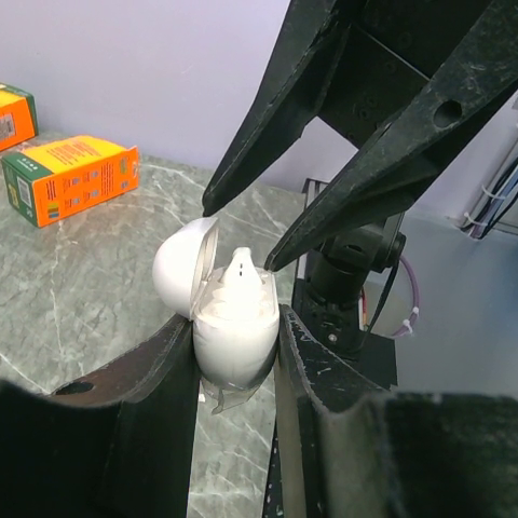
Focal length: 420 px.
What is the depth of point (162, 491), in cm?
7.6
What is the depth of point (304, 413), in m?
0.063
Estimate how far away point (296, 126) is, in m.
0.177
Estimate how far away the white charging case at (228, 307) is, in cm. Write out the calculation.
Physical span ~ 4.8 cm
Edges: (184, 227), (265, 375)
Apparent span = sqrt((265 - 184)**2 + (375 - 227)**2) = 169 px
Depth = focal length * physical span / apparent span = 420 * 4.8 / 169 = 11.9 cm
